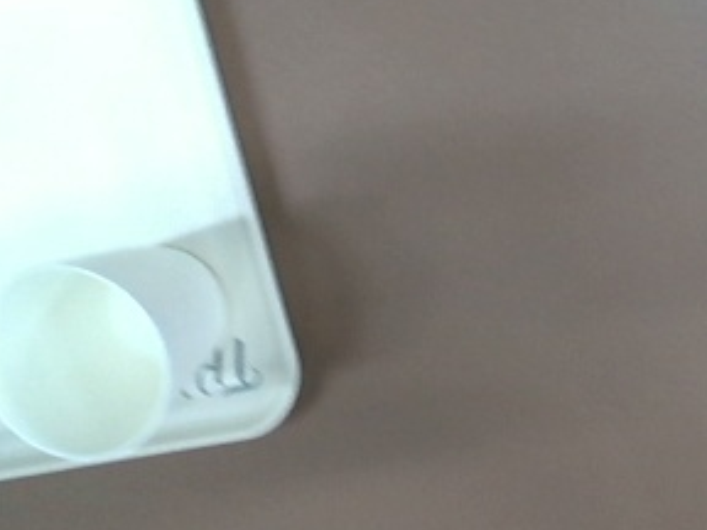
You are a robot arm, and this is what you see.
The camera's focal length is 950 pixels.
| camera range to the point at [317, 496] | 44.5 centimetres. |
| the point at [455, 116] depth estimate | 39.0 centimetres. |
| the point at [438, 45]–the point at [317, 496] distance | 21.1 centimetres. |
| the point at [411, 89] distance from viewpoint | 39.3 centimetres. |
| the point at [438, 45] depth estimate | 38.6 centimetres. |
| the point at [411, 89] distance from the point at [425, 403] | 13.6 centimetres. |
